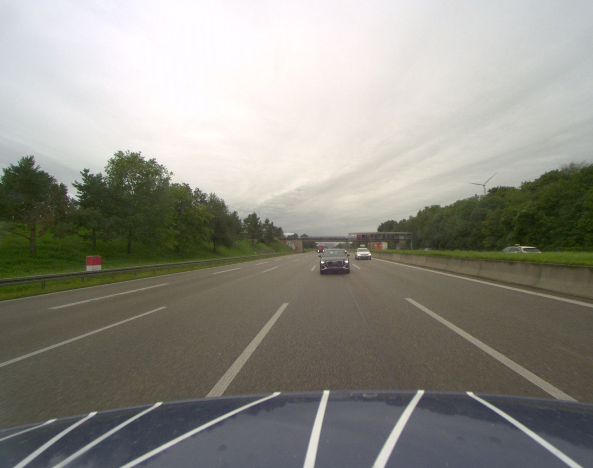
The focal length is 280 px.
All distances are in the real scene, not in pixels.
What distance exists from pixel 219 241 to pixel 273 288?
50.5m

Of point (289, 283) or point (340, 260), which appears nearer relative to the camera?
point (289, 283)

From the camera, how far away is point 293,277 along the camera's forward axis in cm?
1659

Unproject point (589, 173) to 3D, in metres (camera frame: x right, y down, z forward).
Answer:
(46.77, -9.65, 40.05)

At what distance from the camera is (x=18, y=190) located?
24770 millimetres

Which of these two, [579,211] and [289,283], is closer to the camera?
[289,283]

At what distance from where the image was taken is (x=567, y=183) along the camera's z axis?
43.7m

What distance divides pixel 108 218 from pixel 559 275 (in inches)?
1511

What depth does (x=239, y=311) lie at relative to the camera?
25.5 feet

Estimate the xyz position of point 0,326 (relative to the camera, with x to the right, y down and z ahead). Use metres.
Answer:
(-7.36, 2.37, 7.81)

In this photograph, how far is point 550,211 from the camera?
43234 millimetres

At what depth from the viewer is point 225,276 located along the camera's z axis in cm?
1946

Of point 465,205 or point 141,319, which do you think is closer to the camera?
point 141,319

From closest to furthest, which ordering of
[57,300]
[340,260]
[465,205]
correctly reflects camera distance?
[57,300] → [340,260] → [465,205]

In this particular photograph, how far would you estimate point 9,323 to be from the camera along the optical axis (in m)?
8.05

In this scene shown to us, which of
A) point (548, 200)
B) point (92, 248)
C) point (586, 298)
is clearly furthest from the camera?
point (548, 200)

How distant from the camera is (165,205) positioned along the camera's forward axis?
36797 mm

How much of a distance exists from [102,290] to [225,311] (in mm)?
9829

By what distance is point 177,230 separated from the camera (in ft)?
132

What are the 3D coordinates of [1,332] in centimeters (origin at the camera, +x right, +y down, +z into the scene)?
(-680, 234, 722)

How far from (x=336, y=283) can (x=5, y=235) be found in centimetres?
2636

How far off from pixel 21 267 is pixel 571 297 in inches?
1266

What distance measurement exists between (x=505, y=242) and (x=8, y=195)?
2889 inches
